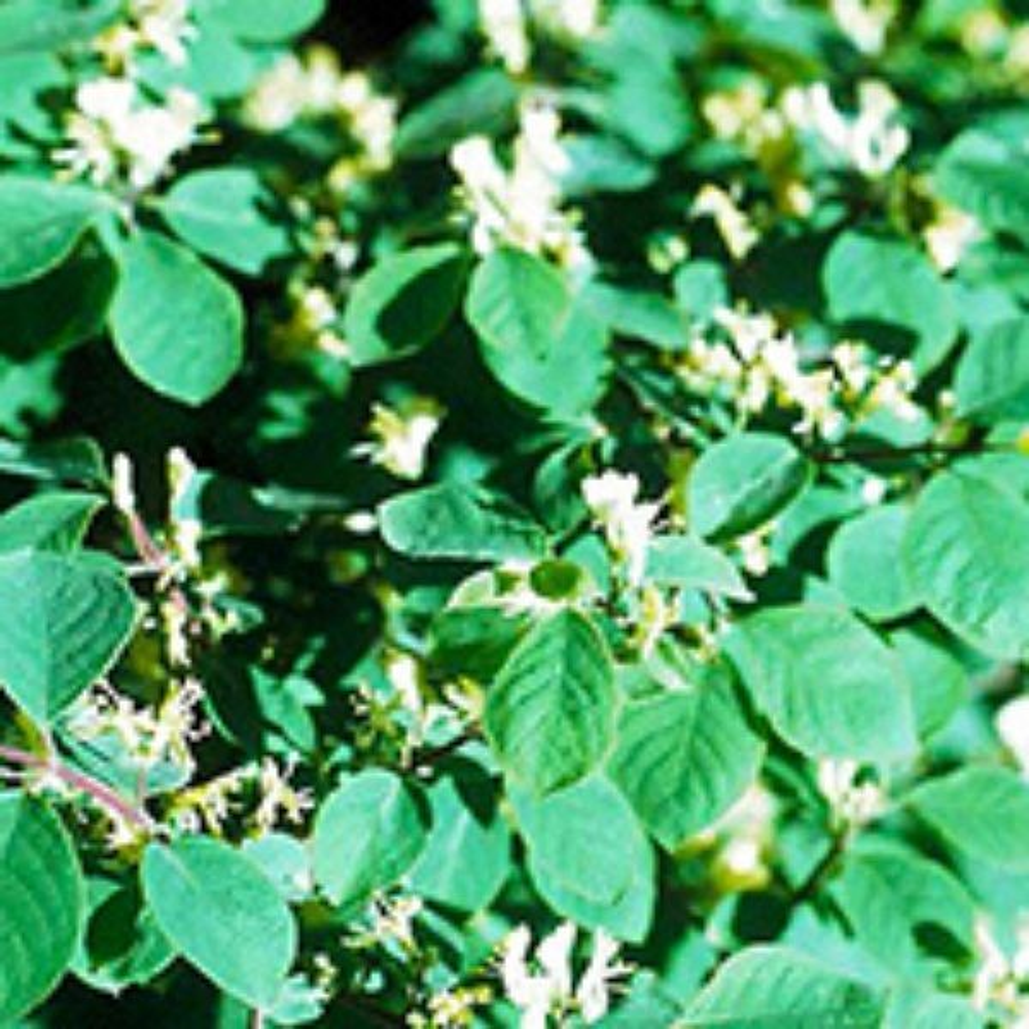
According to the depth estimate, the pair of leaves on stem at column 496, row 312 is 33.3 inches from the camera.
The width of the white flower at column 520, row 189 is 1.2 inches.
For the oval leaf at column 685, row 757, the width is 1.4 inches.
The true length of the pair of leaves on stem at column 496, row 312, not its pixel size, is 2.9 inches.
